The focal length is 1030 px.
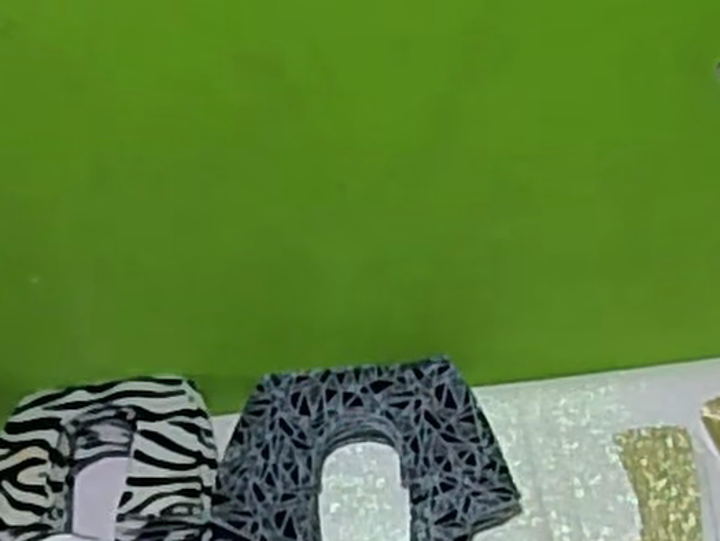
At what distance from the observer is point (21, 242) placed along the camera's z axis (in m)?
0.69

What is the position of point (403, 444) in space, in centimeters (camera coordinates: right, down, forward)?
(3.2, 12.4, 73.6)

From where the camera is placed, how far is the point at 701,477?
71.8cm

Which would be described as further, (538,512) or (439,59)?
(538,512)

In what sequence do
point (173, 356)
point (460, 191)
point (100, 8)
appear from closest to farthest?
point (100, 8)
point (460, 191)
point (173, 356)

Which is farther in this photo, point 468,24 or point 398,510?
point 398,510

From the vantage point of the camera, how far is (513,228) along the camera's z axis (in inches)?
27.83

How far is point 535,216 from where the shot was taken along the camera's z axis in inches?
27.60

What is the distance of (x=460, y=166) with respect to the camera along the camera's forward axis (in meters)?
0.67

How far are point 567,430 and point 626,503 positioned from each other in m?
0.07

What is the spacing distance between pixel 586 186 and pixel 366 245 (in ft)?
0.51

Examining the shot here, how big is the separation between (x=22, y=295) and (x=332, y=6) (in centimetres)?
29.9

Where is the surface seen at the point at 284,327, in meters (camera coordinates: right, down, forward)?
(-0.056, 0.042, 0.773)

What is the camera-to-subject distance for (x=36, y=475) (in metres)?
0.72

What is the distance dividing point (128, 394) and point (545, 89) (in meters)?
0.38

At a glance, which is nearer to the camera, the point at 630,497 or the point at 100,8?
the point at 100,8

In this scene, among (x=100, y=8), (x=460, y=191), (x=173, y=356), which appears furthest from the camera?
(x=173, y=356)

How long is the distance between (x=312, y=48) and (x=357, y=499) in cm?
32.5

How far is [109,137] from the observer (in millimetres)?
648

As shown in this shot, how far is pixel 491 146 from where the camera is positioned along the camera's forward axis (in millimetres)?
664

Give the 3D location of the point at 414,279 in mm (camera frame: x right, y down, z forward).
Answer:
(39, 6, 732)

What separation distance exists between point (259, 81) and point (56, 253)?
0.628 feet

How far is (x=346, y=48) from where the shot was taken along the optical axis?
614mm
